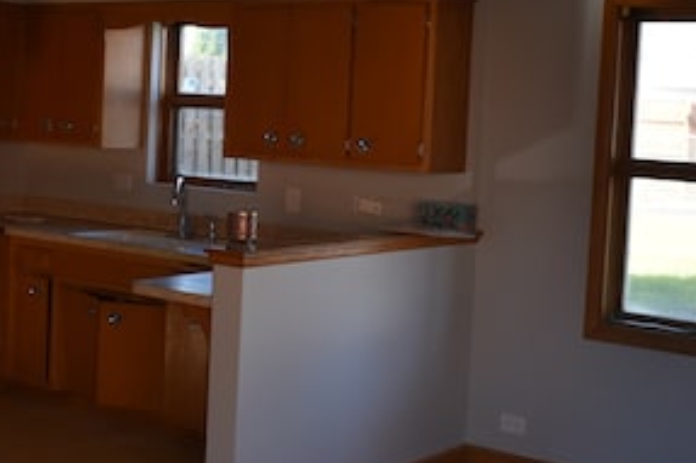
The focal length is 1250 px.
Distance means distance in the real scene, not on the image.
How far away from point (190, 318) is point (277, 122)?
3.26 ft

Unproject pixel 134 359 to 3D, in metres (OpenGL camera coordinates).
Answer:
(-1.04, -0.62, -6.05)

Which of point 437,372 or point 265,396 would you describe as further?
point 437,372

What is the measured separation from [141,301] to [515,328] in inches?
71.4

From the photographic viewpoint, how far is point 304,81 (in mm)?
5673

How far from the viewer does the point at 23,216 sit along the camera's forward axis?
7.00 meters

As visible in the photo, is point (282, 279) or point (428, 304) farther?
point (428, 304)

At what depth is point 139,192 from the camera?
6.75 m

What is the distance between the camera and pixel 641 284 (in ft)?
17.3

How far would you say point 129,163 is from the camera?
268 inches

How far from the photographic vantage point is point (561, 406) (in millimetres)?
5409

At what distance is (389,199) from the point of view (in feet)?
18.8

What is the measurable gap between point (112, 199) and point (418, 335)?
2.32m

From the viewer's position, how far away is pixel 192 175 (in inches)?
264

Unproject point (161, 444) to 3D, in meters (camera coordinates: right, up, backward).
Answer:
(-0.85, -0.97, -5.72)

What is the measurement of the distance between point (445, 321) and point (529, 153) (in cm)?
81

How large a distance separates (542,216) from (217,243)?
1.65m

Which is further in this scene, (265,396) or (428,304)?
(428,304)

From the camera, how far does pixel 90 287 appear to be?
6.19 metres

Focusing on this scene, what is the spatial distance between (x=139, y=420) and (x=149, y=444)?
1.35 ft

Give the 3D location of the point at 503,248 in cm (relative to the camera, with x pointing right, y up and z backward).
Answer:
(68, -7, -552)
